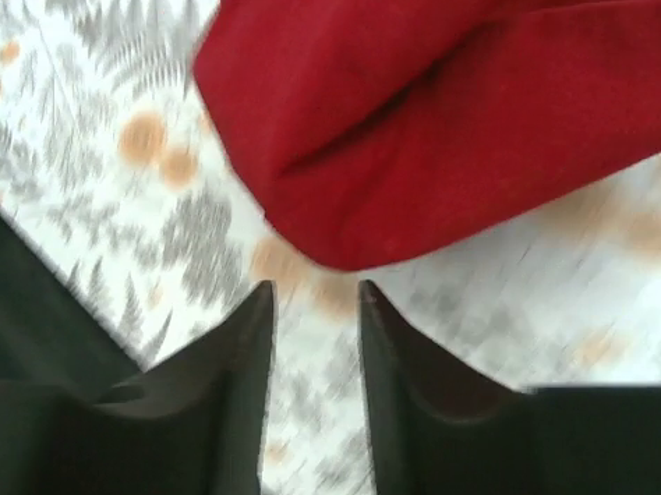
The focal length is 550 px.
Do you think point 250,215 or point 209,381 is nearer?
point 209,381

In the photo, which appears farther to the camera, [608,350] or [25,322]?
[25,322]

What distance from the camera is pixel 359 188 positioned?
0.199 metres

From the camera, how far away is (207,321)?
351 mm

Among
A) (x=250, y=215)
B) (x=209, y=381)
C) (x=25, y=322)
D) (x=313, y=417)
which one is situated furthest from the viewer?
(x=25, y=322)

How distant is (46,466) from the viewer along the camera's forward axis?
0.034 meters

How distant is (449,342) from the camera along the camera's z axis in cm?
30.4

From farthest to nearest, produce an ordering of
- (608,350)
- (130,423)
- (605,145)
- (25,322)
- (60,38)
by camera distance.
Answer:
(60,38) > (25,322) > (608,350) > (605,145) > (130,423)

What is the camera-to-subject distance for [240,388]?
0.274 ft

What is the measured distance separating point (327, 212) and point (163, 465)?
152mm

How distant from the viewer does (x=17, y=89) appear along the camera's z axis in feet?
1.449

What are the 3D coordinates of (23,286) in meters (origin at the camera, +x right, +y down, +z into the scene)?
(-0.229, 0.029, 0.403)

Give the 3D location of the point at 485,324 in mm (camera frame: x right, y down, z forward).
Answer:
(84, 41, 300)

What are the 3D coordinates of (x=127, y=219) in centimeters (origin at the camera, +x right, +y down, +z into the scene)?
(-14.4, -2.0, 38.4)

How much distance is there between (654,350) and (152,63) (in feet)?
1.223

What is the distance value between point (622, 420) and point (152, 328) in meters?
0.358

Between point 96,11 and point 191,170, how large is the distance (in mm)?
176

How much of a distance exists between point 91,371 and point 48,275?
0.270ft

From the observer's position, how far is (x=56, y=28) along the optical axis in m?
0.441

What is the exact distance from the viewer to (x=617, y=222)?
0.947ft

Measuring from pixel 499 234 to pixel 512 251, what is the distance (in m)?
0.011

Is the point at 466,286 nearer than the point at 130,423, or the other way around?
the point at 130,423

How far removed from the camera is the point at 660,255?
280 mm
